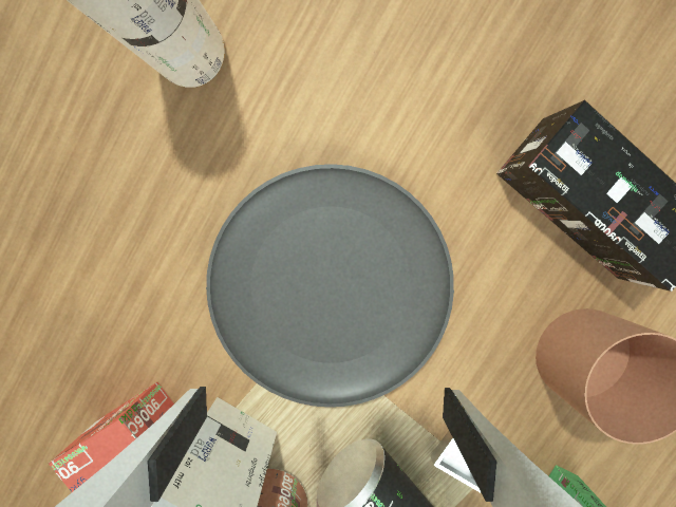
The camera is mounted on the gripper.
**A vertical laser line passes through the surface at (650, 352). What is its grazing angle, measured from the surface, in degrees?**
0

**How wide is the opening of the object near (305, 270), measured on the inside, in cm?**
18

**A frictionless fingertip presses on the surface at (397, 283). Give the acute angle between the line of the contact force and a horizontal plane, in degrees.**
90

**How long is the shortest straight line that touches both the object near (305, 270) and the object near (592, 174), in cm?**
6

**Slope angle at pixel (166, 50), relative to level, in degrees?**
90

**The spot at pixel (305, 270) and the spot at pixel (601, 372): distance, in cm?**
26

